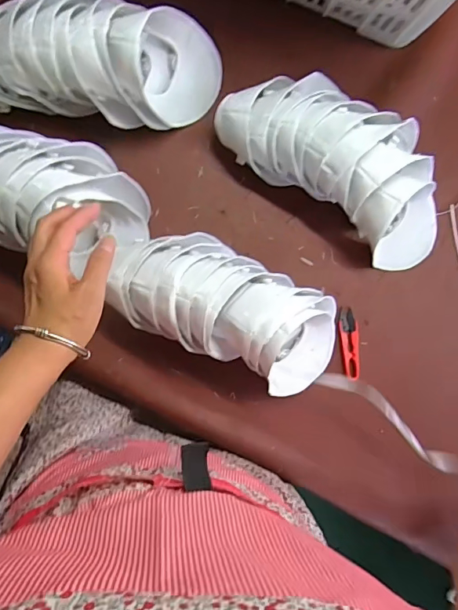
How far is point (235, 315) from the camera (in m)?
0.513
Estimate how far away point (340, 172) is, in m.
0.544
